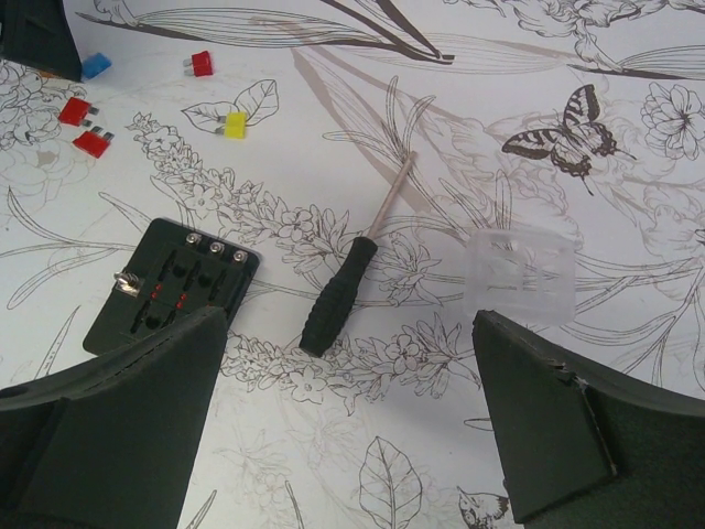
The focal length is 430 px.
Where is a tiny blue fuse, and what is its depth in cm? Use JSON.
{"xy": [96, 63], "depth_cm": 29.6}
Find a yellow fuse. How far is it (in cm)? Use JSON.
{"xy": [236, 120], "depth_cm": 28.8}
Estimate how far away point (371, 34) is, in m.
0.317
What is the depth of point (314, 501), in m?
0.223
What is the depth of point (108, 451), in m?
0.076
